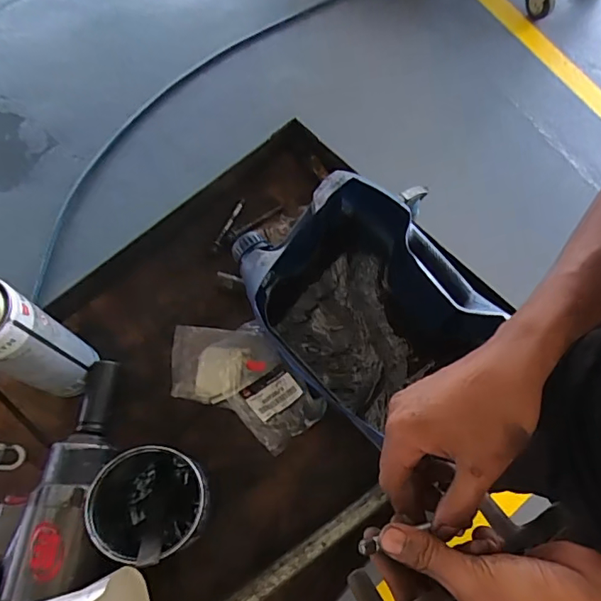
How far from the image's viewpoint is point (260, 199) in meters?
0.680

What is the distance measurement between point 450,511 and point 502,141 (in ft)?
6.065

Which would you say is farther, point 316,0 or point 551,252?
point 316,0

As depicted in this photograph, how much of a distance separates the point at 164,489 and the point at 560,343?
0.448 metres

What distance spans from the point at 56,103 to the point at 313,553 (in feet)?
5.794

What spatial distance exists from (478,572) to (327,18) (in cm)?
203.0

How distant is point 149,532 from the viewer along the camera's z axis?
53.7cm

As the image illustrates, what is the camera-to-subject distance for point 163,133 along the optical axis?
70.21 inches

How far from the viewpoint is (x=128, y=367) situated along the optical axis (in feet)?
1.997

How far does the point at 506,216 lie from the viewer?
6.340 feet

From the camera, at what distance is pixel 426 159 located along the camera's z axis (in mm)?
1919

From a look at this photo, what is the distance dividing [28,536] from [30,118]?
62.99 inches

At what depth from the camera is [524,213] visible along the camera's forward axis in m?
1.903

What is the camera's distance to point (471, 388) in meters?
0.294

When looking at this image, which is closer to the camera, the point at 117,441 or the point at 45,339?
the point at 45,339

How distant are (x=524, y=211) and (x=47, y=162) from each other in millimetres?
1721

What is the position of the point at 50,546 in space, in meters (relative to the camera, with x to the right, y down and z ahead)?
(-0.229, 0.232, 0.479)

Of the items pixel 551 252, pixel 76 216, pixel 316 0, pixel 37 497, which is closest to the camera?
pixel 37 497

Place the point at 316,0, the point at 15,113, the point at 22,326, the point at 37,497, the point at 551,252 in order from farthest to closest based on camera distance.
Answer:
the point at 316,0, the point at 551,252, the point at 15,113, the point at 37,497, the point at 22,326

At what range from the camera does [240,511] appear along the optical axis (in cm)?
55.0

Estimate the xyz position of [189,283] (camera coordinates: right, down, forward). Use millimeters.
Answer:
(-132, -18, 630)

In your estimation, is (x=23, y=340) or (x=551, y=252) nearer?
(x=23, y=340)

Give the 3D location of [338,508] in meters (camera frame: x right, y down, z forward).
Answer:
(0.046, 0.245, 0.551)
